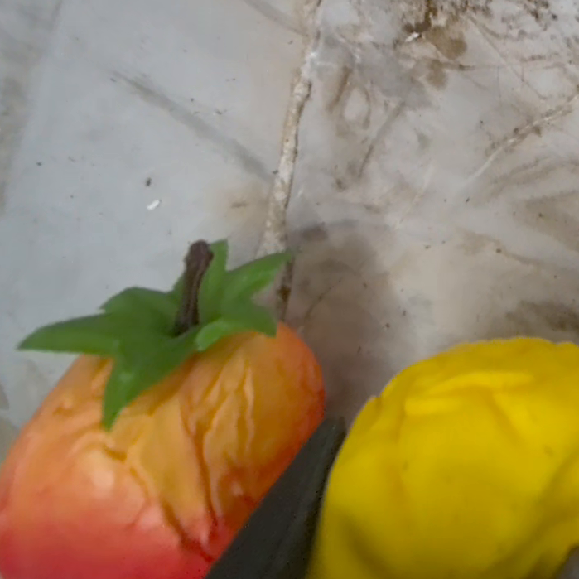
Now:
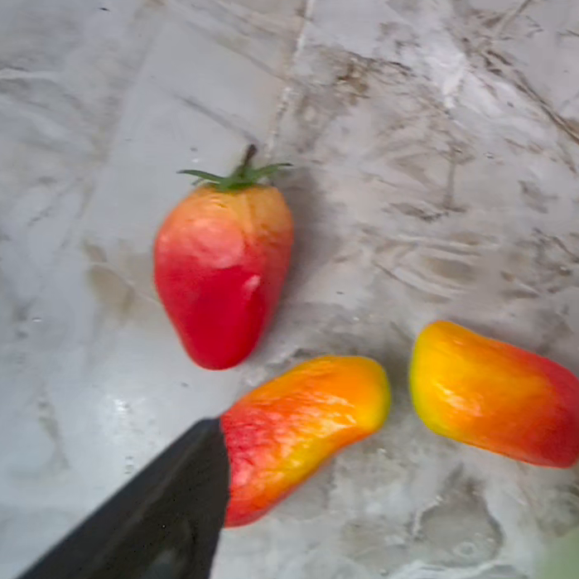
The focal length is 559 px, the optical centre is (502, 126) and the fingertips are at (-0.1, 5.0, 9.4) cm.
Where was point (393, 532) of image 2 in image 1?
out of view
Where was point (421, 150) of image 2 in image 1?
[578, 182]
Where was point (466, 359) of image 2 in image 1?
out of view
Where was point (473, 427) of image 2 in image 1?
out of view
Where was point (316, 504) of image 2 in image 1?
out of view
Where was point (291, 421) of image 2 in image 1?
out of view
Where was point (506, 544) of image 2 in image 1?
out of view
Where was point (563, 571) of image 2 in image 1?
out of view
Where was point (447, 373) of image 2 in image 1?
out of view
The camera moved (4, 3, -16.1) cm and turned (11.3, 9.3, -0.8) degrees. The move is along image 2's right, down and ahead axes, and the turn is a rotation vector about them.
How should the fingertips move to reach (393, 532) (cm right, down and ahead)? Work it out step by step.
Same point in image 1: out of view, so can't triangulate
Estimated depth ≈ 23.4 cm
Right of the camera ≈ -4.6 cm
Down from the camera ≈ 15.9 cm
From the fingertips = (right, down, depth) − fingertips = (-4.6, 15.9, 23.4) − (-0.1, 5.0, 9.4) = (-4.5, 10.9, 14.0) cm
Between the fingers? no
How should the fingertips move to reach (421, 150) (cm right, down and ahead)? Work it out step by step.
Same point in image 1: (578, 182)
Lens distortion: small
With the camera's turn undone = (578, 182) rotated by (-11.3, -9.3, 0.8) degrees = (486, 297)
Parallax in y = 297 − 150 = 147 px
Pixels from centre = 297 − 126 = 171 px
Depth = (focal length × move down − pixels from centre × move ahead) / parallax = (559 × 3 − 171 × (-16.1)) / 147 = (1677 − (-2753.1)) / 147 = 4430.1 / 147 = 30.1 cm
Right of the camera = (x − centre x) × depth / focal length = (421 − 502) × 30.1 / 559 = -4.4 cm
Down from the camera = (y − centre y) × depth / focal length = (150 − 126) × 30.1 / 559 = 1.3 cm
From the fingertips = (right, down, depth) − fingertips = (-4.4, 1.3, 30.1) − (-0.1, 5.0, 9.4) = (-4.3, -3.7, 20.7) cm
Between the fingers? no
